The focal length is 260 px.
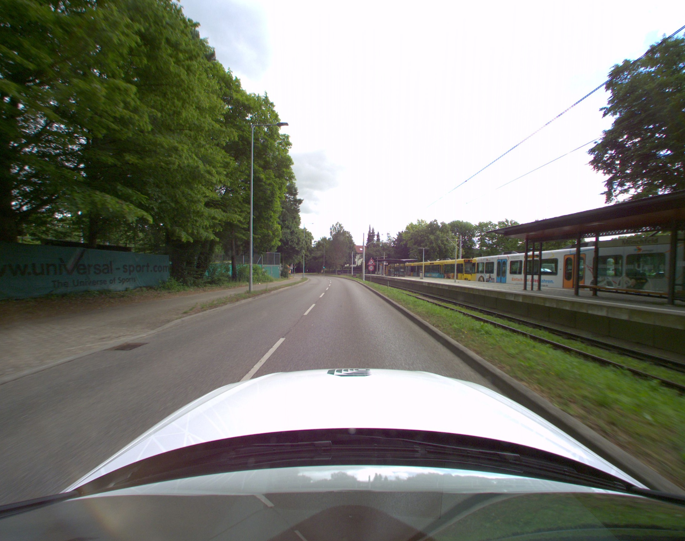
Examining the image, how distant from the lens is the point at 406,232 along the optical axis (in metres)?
77.2

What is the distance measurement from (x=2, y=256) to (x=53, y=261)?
4.42ft

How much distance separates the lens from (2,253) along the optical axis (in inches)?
327

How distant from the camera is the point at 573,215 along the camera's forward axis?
31.4 ft

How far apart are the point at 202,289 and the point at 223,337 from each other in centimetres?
1289

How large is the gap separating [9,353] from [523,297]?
15.6 m

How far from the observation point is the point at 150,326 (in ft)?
23.1

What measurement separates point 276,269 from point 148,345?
35042mm

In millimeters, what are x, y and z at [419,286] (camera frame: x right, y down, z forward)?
(8222, 1656, 27678)

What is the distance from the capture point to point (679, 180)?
15360 mm

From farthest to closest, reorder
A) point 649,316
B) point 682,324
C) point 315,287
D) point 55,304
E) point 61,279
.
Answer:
1. point 315,287
2. point 61,279
3. point 55,304
4. point 649,316
5. point 682,324

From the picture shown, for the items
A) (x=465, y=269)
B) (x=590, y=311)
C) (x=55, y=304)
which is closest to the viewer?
(x=590, y=311)

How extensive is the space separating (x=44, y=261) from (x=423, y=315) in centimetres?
1323

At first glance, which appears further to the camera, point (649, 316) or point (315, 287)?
point (315, 287)

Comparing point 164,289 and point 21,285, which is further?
point 164,289

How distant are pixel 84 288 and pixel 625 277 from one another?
80.3 feet

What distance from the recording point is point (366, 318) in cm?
814

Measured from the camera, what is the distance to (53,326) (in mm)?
6676

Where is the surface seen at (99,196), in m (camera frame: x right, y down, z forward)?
(-5.82, -1.74, 6.31)

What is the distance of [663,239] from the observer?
8.96m

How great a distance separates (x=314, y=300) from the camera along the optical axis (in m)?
13.3

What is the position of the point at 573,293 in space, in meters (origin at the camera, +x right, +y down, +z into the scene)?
(10.72, 1.07, 12.02)

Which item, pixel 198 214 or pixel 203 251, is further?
pixel 203 251
